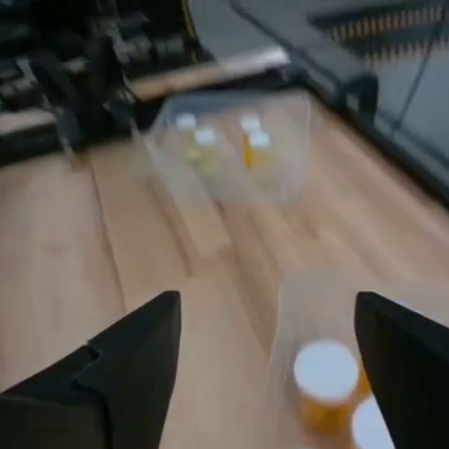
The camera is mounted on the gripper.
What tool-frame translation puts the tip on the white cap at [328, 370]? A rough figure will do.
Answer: About 2 in to the right, 5 in down and 6 in forward.
